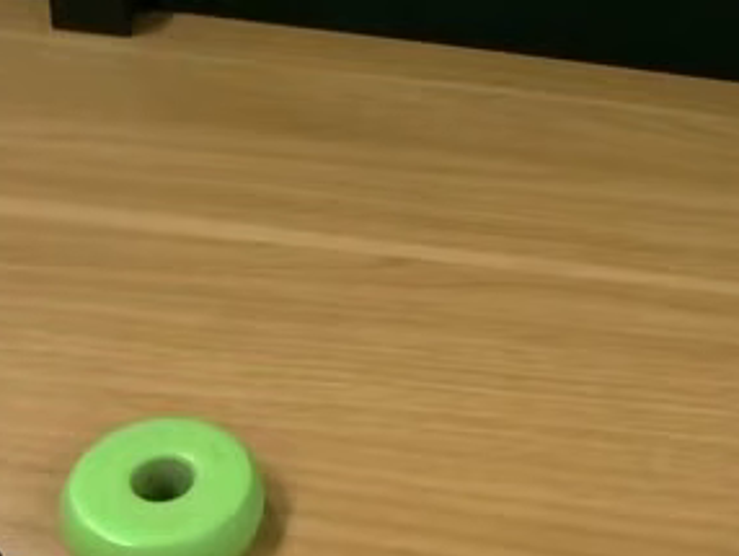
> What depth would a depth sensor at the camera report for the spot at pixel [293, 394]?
34.4 centimeters
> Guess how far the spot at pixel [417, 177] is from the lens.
47.1 centimeters
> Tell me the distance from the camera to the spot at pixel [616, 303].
39.6 centimeters
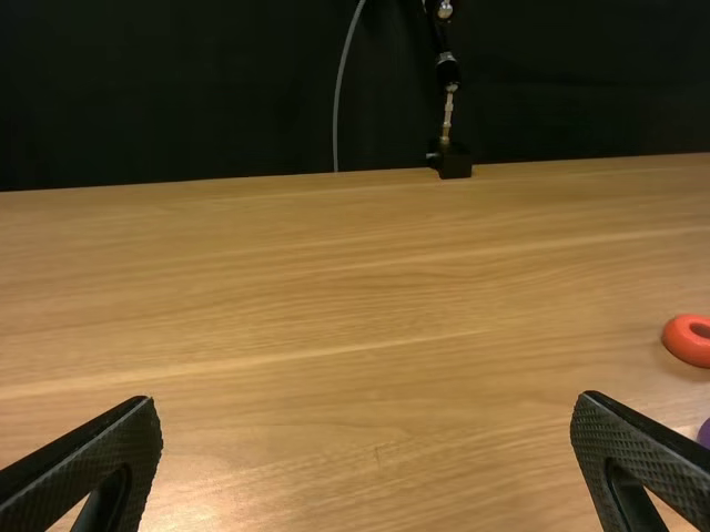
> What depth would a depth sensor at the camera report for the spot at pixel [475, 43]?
65.6 centimeters
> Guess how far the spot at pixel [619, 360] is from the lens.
31.2 centimeters
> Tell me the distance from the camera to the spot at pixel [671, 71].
73.3 centimeters
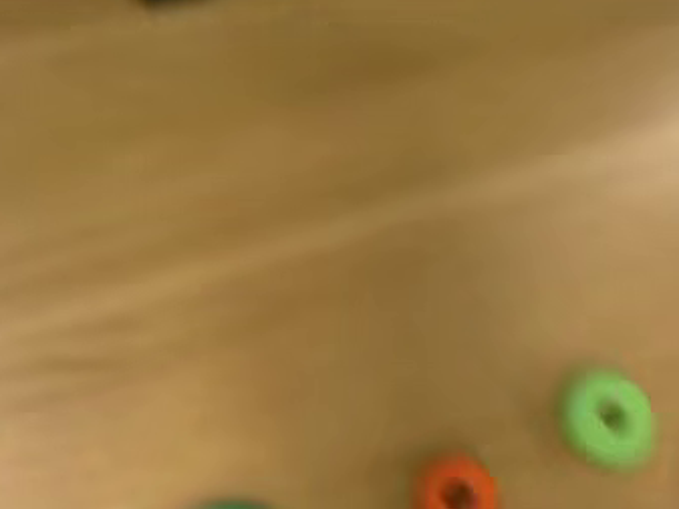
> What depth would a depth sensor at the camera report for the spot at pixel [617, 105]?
55.0 centimeters
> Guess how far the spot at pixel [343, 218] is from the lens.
47.2 centimeters
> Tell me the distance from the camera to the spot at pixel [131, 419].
40.2 centimeters
